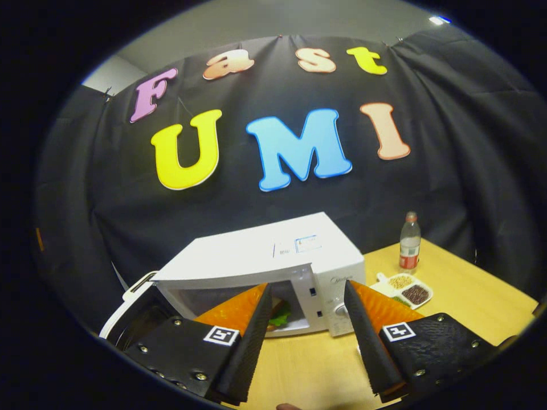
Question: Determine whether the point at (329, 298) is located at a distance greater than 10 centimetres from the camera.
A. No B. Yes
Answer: B

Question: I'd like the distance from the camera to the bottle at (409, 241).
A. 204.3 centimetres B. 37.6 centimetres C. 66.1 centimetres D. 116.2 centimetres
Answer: B

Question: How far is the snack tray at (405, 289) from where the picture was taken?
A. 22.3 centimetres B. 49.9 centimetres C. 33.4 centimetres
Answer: C

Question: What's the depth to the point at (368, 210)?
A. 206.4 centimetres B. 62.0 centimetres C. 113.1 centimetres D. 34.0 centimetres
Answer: B

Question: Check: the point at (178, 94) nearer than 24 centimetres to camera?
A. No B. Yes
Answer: A

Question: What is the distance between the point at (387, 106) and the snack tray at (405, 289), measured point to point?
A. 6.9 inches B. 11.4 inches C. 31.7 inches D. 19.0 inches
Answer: C

